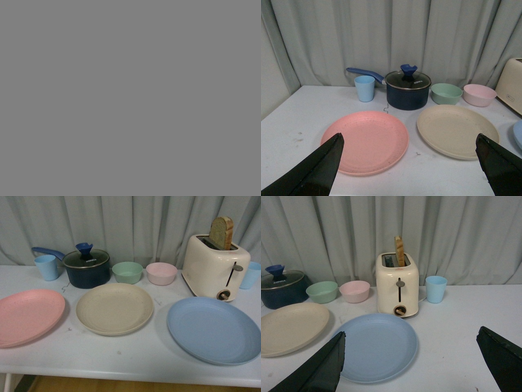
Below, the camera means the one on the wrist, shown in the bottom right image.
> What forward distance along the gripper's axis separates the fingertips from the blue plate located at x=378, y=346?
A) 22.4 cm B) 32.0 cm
A
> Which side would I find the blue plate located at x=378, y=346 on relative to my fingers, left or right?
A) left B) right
A
